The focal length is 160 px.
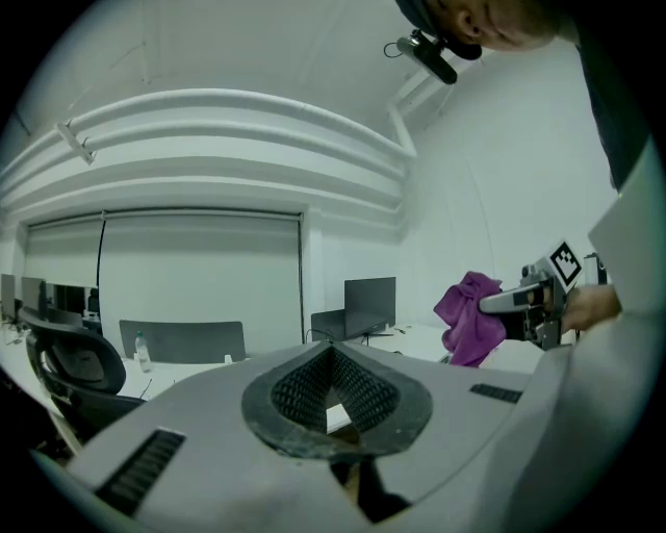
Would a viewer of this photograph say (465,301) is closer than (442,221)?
Yes

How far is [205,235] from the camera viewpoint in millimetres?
960

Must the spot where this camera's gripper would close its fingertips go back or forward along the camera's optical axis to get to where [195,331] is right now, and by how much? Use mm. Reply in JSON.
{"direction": "forward", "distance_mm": 551}

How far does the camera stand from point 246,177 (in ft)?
3.126

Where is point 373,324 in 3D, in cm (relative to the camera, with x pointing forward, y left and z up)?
(107.5, -30.2, -43.1)

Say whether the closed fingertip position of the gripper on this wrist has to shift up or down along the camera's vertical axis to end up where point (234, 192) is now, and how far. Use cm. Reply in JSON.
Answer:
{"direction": "up", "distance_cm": 54.1}

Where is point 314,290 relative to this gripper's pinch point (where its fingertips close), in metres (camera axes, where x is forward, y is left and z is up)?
(0.967, 0.123, -0.128)

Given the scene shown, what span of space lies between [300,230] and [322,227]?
22.6 cm

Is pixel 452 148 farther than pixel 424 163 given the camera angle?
No

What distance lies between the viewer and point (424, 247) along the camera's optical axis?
1.411 meters

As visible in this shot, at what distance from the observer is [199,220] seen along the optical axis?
943mm

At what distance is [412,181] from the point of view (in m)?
1.494

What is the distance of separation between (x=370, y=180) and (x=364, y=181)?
91mm

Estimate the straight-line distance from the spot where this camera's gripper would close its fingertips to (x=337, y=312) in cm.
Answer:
100.5

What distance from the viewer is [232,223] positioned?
106.0 cm

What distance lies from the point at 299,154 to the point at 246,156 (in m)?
0.388

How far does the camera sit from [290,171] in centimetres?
103.0

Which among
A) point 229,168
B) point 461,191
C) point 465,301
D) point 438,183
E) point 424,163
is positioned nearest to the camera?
point 465,301

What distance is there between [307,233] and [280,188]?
0.387 metres

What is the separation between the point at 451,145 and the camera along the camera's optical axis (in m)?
1.092

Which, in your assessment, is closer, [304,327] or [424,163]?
[304,327]

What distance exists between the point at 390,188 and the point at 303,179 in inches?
35.42

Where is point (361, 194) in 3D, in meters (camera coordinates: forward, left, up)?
(1.386, -0.285, 0.668)

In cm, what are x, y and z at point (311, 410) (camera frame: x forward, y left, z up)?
(6.6, 1.1, -7.9)

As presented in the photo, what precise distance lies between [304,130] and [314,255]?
115.0 cm

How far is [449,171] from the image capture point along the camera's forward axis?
3.800 feet

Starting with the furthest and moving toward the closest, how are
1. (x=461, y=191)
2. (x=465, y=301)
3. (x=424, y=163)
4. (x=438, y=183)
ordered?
(x=424, y=163)
(x=438, y=183)
(x=461, y=191)
(x=465, y=301)
